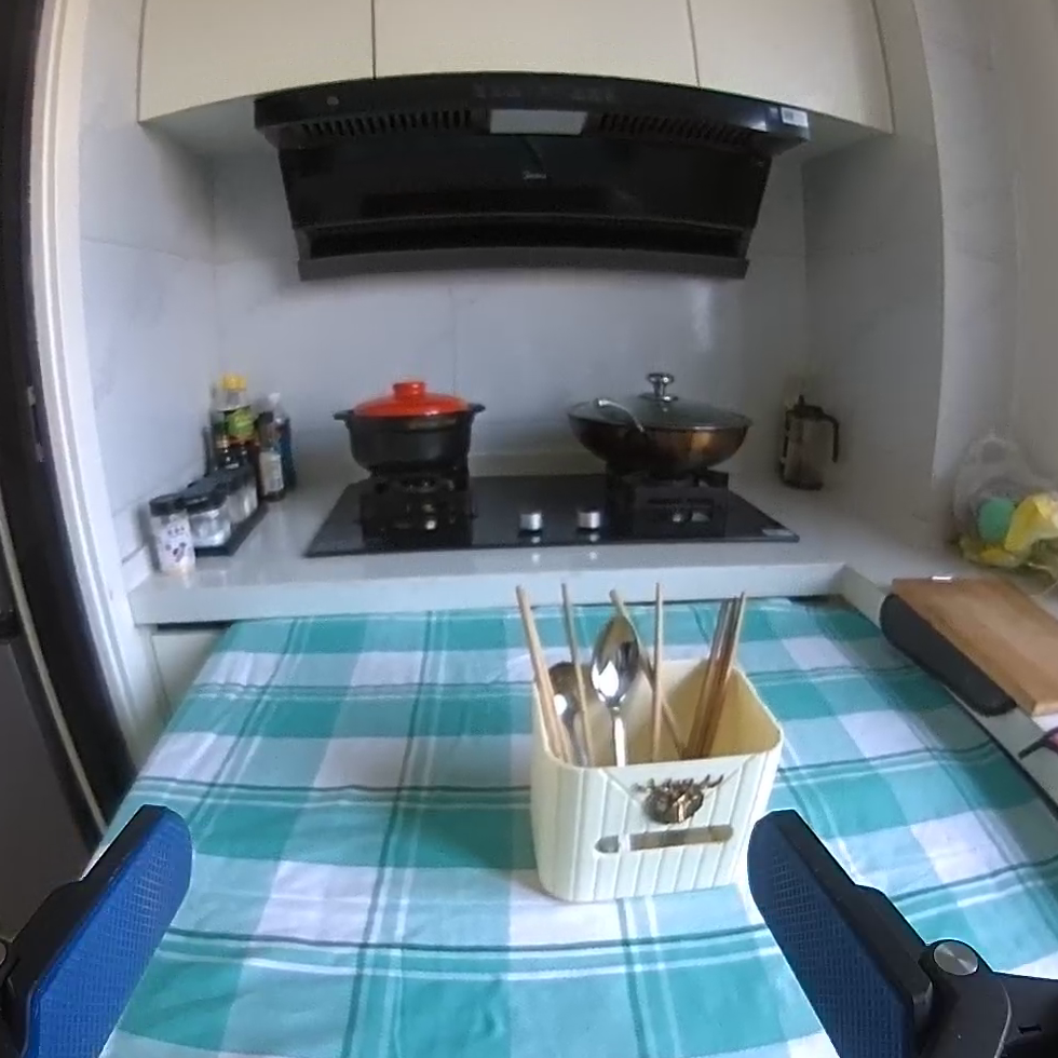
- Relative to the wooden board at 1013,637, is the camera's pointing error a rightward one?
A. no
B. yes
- A. no
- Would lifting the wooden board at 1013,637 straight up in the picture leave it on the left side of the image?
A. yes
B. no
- B. no
